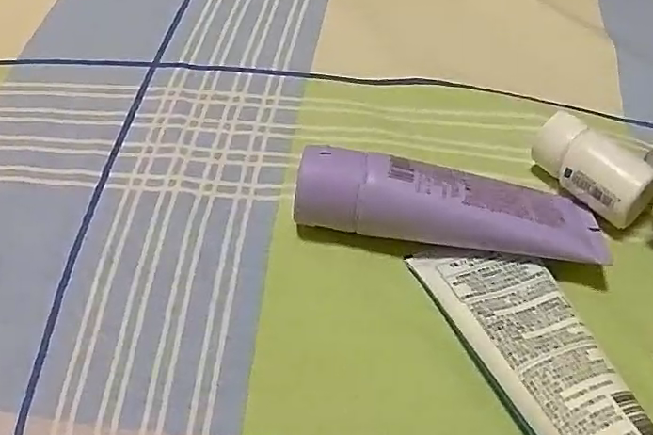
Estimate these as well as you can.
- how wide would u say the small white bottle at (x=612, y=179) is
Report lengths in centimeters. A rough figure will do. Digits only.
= 3
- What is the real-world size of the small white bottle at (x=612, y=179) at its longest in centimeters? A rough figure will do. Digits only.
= 5
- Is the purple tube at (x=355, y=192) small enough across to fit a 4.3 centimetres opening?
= yes
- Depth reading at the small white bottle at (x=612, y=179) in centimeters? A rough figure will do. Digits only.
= 25
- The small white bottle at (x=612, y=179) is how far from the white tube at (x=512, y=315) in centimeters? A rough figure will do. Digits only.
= 7
